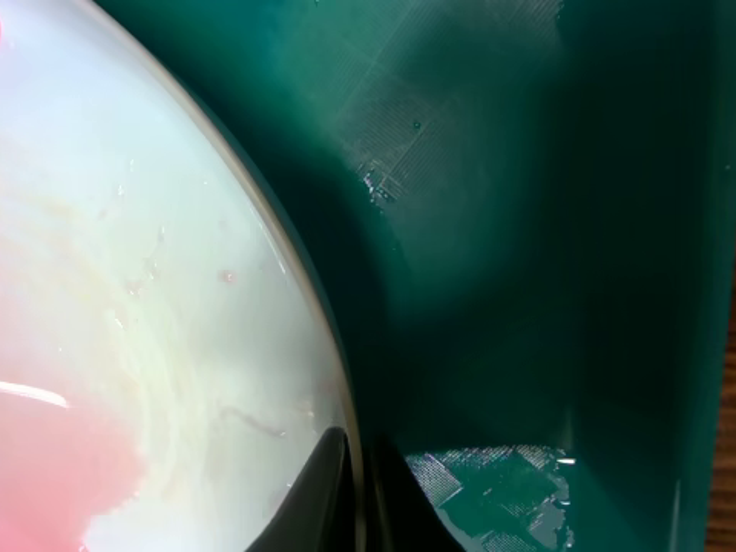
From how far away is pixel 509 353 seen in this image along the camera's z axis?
8.8 cm

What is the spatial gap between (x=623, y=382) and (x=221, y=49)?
0.288 feet

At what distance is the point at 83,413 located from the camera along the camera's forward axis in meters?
0.114

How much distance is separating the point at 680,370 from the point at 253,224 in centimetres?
7.6

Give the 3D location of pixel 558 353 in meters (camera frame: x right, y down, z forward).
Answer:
(0.033, 0.013, 0.086)

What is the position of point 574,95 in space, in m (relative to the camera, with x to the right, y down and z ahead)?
(0.030, -0.026, 0.073)

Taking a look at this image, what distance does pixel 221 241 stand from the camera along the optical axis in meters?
0.092

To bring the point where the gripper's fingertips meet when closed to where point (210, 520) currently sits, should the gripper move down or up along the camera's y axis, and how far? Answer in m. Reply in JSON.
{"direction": "down", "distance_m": 0.022}

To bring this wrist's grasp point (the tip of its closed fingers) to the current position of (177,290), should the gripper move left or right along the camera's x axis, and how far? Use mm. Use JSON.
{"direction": "left", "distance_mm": 35}

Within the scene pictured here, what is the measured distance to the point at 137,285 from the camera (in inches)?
3.91

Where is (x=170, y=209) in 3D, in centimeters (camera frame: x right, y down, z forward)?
(-3.7, -1.3, 9.2)

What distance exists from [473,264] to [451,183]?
0.014 metres

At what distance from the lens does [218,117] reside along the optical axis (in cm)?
8.7

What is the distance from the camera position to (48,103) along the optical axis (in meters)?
0.091

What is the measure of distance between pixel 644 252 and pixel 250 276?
67mm

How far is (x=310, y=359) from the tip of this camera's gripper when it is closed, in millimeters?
20

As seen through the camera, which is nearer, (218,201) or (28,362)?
(218,201)

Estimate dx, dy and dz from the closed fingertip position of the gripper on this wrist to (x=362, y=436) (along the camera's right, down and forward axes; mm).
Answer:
(1, -2, 5)

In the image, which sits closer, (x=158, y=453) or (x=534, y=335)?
(x=534, y=335)

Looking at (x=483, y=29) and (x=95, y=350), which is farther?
(x=95, y=350)

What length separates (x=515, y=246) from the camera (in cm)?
8.2

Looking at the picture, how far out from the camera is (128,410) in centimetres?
11.0

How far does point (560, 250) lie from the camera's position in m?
0.080

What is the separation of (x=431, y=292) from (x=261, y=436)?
0.048m
